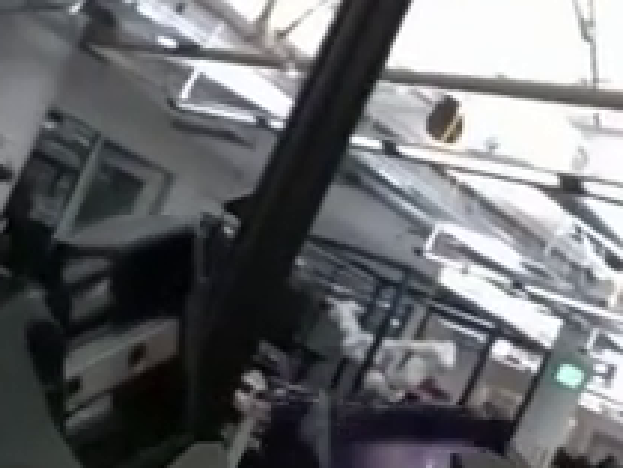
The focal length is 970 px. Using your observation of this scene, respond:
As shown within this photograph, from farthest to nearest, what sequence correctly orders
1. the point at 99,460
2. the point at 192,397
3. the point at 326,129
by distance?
the point at 326,129 → the point at 192,397 → the point at 99,460

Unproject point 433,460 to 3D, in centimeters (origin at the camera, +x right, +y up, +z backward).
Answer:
(1.5, -2.8, -11.7)

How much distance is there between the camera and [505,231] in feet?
16.74

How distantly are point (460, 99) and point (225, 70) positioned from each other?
125.7cm

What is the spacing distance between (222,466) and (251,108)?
526.8cm

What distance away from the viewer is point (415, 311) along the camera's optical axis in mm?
5040

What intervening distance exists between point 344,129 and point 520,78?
427.0cm

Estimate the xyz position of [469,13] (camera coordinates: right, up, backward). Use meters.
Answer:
(0.730, 1.020, -4.688)

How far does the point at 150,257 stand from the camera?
0.21 m

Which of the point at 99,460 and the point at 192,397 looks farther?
the point at 192,397

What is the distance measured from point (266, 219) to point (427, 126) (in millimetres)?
4633

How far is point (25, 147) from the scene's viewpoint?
4948 mm

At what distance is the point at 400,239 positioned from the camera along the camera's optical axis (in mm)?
5134

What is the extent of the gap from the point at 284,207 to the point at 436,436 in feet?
1.62

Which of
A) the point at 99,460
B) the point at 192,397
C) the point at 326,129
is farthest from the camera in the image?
the point at 326,129

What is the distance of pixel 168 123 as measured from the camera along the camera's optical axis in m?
5.26

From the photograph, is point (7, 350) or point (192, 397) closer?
point (7, 350)

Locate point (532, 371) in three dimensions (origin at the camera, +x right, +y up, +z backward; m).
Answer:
(1.112, -0.702, -4.923)

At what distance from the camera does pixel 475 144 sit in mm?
5089

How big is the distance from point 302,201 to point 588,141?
4.57m

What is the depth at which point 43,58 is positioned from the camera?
5.01 m

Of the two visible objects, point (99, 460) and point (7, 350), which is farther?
point (99, 460)

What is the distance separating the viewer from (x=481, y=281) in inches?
198.45
